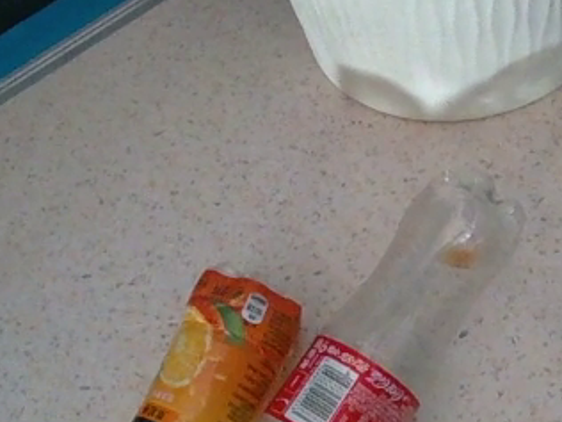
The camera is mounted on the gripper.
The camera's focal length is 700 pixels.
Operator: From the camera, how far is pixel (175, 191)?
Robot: 485 mm
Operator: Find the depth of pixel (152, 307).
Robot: 440 mm
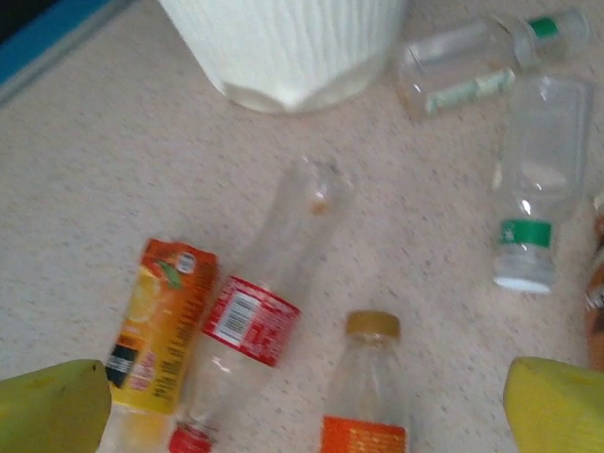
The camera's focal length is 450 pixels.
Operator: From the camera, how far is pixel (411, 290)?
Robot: 359 mm
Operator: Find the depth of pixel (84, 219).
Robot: 426 mm
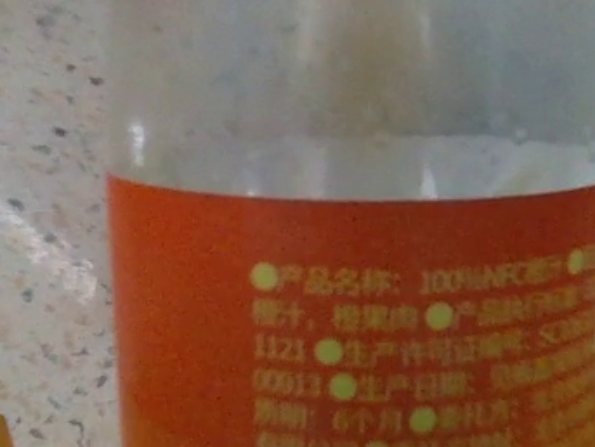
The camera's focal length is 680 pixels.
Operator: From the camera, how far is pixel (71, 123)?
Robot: 114 mm
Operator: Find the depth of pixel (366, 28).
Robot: 104 mm
